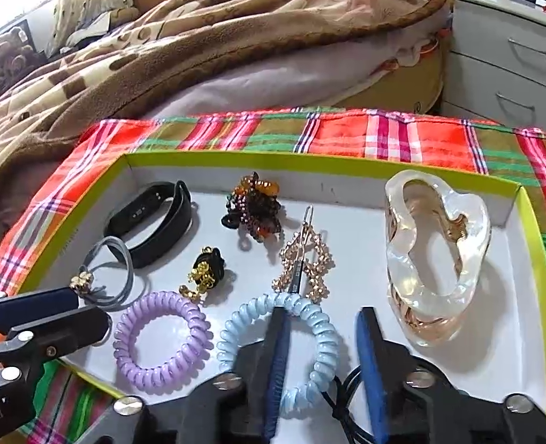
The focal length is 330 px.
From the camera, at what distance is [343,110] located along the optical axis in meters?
0.28

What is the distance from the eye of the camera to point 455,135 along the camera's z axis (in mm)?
228

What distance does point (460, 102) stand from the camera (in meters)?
0.68

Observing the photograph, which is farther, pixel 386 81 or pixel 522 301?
pixel 386 81

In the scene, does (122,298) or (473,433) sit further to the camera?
(122,298)

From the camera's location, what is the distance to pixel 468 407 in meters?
0.06

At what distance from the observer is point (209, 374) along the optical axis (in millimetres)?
138

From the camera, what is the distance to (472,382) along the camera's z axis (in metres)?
0.11

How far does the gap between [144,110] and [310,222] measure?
1.177ft

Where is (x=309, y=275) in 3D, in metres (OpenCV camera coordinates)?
(0.018, 0.027, 0.165)

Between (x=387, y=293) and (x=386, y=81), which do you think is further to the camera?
(x=386, y=81)

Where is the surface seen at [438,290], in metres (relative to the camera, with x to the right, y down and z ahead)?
(0.082, 0.034, 0.147)

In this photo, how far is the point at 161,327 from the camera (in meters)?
0.16

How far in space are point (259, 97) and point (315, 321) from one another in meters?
0.41

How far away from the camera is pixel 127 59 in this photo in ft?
2.18

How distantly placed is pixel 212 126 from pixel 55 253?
0.18m

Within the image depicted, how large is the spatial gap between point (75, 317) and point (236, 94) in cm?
40.9
